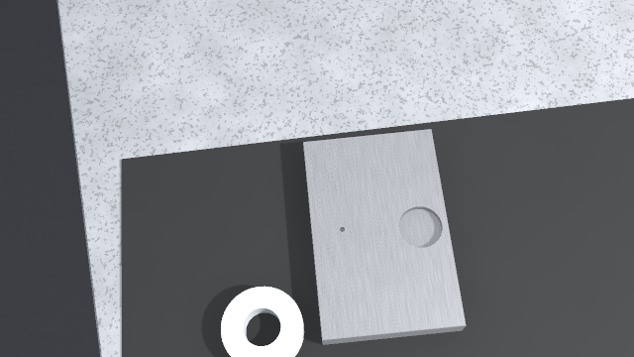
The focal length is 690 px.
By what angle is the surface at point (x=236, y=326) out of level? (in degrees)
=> 0
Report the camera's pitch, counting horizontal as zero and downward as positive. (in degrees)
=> 67
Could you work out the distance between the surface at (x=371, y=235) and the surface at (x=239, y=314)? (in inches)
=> 5
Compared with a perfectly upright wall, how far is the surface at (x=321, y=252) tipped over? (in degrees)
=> 90
